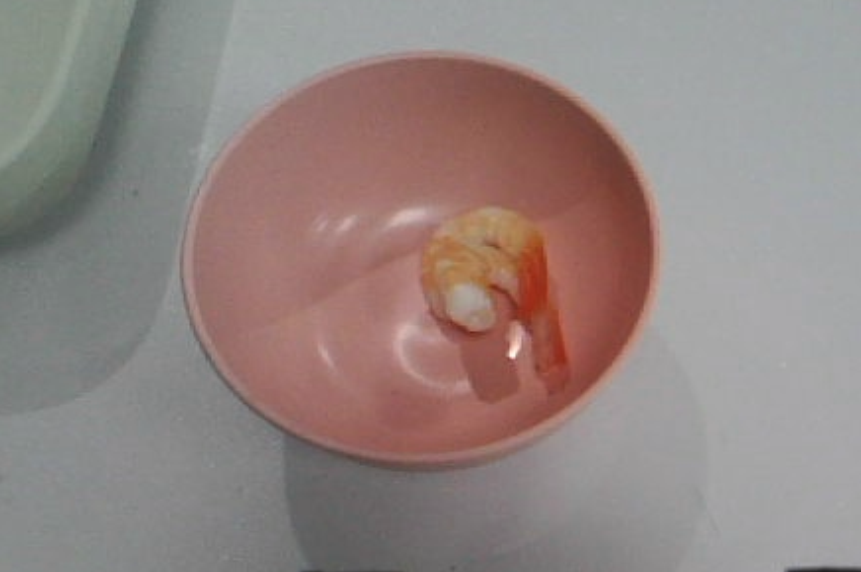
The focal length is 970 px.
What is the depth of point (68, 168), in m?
0.31
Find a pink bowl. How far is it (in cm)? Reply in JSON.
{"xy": [314, 215], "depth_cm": 31.4}
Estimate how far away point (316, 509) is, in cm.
30.9
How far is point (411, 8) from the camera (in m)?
0.39
